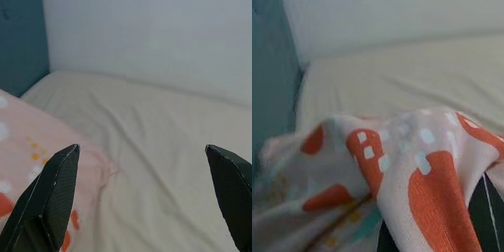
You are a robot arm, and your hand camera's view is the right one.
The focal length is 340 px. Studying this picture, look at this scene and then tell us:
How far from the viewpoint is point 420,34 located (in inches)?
35.54

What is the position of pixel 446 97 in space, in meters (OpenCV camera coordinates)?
(0.151, -0.062, 0.733)

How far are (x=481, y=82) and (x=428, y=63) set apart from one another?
0.148 m

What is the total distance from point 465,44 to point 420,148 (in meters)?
0.853

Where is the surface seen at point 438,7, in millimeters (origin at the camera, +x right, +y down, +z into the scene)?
(157, -308, 858)

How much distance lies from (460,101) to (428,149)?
653mm

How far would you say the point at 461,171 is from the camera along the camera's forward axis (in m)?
0.082

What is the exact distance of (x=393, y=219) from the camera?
7.3 centimetres

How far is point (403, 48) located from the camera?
904 millimetres

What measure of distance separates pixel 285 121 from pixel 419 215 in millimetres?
669

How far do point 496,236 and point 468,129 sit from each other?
0.121 feet

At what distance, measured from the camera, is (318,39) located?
0.895m

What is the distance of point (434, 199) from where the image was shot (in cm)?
7.5

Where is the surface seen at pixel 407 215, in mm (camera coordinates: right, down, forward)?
(6, 19, 73)

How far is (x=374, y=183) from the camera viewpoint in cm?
8.1

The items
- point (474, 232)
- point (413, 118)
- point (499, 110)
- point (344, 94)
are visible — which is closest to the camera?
point (474, 232)

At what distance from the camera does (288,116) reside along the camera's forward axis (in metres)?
0.738

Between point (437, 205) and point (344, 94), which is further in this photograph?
point (344, 94)

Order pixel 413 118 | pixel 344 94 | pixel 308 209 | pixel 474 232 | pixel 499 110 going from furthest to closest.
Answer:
pixel 344 94 > pixel 499 110 > pixel 308 209 > pixel 413 118 > pixel 474 232

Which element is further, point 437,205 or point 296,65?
point 296,65

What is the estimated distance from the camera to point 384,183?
7.9cm

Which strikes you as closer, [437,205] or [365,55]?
[437,205]
